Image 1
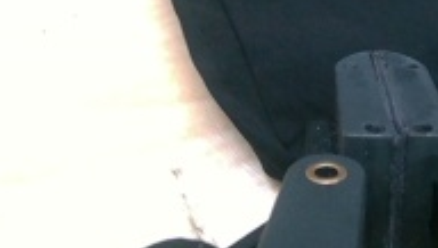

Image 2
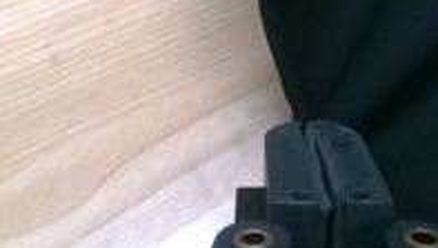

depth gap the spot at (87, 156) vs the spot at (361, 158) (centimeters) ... 4.1
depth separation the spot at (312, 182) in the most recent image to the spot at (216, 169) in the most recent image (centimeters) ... 4.1
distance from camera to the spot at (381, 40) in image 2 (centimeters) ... 11.0
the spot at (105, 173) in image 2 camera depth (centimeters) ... 12.5
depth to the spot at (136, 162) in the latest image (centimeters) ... 12.5
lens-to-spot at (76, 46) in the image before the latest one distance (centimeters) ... 14.6
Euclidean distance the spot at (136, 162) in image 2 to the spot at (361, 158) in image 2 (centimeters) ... 6.1
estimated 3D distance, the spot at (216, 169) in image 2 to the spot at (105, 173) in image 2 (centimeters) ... 2.8
